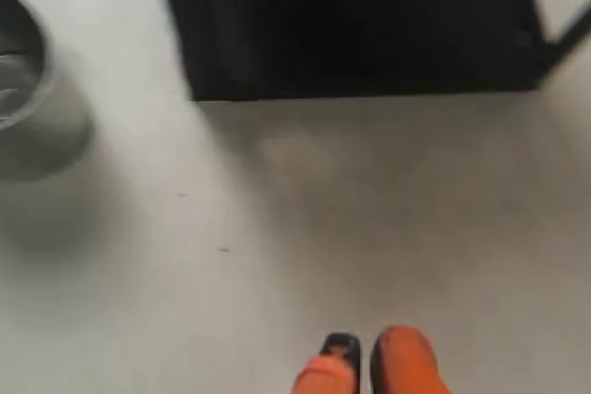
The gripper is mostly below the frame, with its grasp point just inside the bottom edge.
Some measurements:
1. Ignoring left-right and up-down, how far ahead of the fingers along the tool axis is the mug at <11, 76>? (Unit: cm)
Roughly 24.7 cm
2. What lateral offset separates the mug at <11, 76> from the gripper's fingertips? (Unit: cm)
19.7 cm left
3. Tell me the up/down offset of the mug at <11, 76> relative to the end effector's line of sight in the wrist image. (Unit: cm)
2.3 cm up
